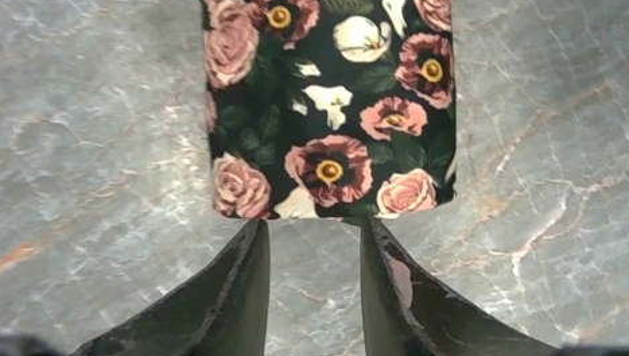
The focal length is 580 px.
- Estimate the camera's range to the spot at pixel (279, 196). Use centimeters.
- 17.2 cm
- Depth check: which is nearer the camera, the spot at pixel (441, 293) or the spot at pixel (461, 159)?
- the spot at pixel (441, 293)
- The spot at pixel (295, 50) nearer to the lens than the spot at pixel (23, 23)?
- yes
